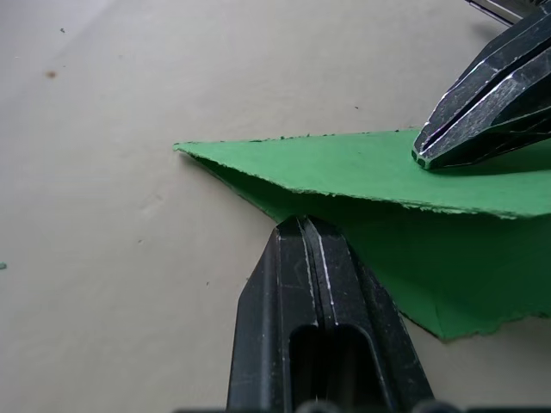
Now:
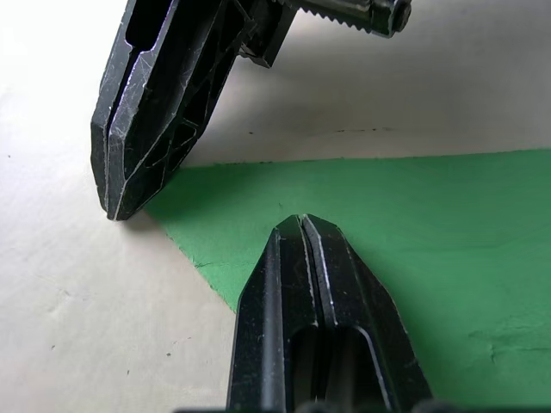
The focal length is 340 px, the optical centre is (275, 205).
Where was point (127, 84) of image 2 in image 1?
moved
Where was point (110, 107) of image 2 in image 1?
moved
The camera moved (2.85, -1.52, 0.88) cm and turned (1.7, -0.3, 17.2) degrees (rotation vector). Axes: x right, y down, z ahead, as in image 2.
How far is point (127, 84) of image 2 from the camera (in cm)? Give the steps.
In image 1: it moved, so can't triangulate
Depth ≈ 9.1 cm
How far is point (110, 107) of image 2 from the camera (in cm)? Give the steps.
In image 1: it moved, so can't triangulate
Depth ≈ 9.3 cm
